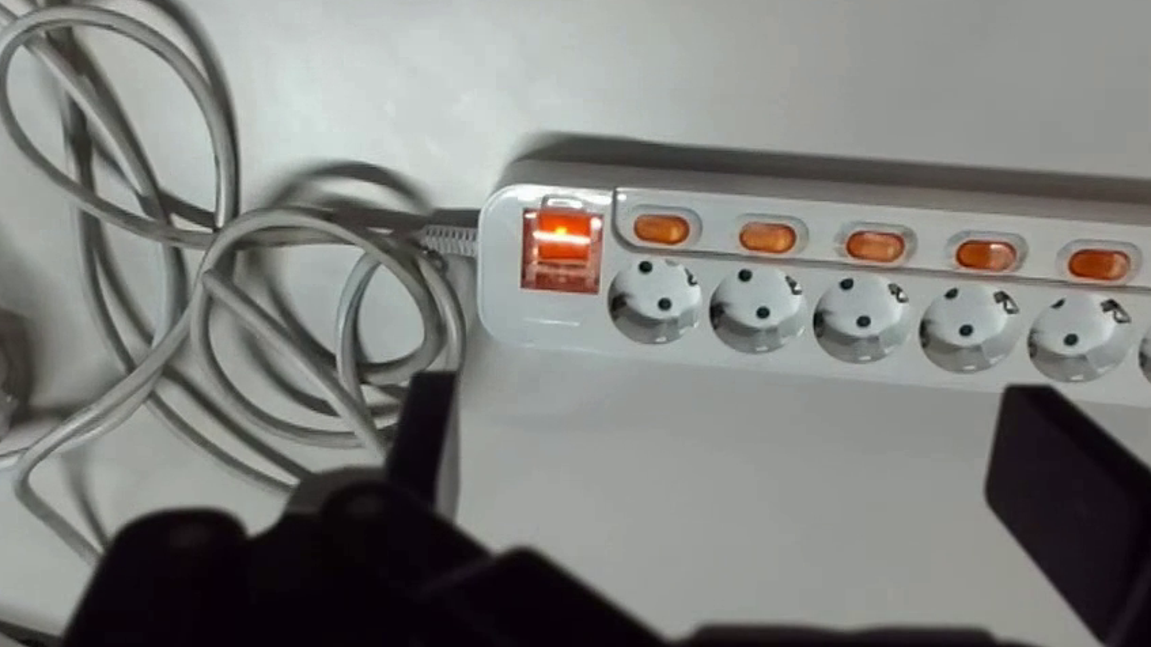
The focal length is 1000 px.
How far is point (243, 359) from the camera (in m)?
0.49
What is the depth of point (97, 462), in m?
0.53
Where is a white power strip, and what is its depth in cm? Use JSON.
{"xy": [790, 276], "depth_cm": 40.4}
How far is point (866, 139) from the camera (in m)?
0.41
